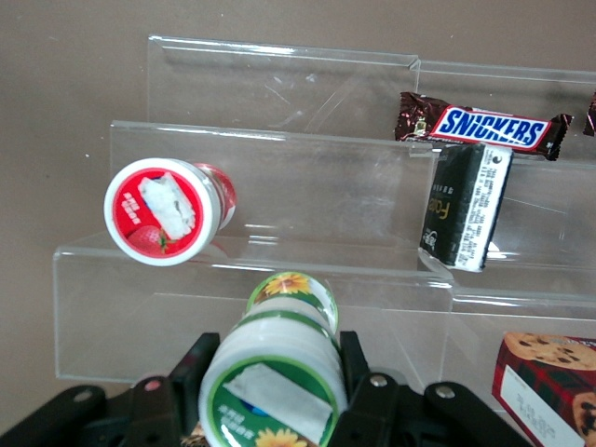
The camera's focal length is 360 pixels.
<question>How far would I have to move to get from the spot at pixel x=168, y=209 to point x=268, y=265 in a straight line, in inches?</question>
<answer>2.7 inches</answer>
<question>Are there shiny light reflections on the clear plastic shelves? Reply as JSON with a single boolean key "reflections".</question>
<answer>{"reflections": true}</answer>
<question>How far is the green gum at pixel x=279, y=372 to point x=574, y=88, in inches?</question>
<answer>15.2 inches</answer>
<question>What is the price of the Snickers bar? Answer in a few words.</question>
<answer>Can't tell from the photo</answer>
<question>The green gum at pixel x=279, y=372 closer than 7 inches to the lens? Write 1 for yes and 0 for no.</question>
<answer>1</answer>
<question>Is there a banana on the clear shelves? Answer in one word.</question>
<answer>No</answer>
